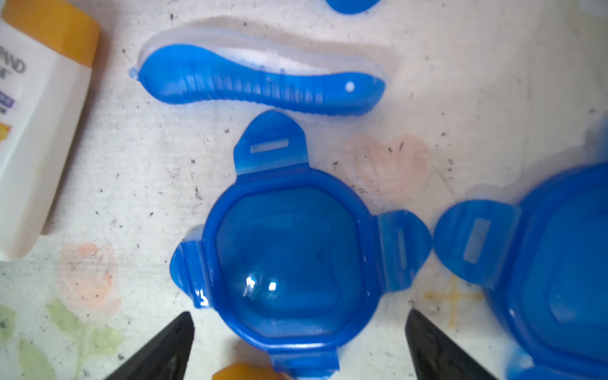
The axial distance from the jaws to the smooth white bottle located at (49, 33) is 4.6 cm.
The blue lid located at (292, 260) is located 2.4 cm from the end effector's fingertips.
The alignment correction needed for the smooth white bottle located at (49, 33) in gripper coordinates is 10.6 cm to the left and 10.6 cm up.
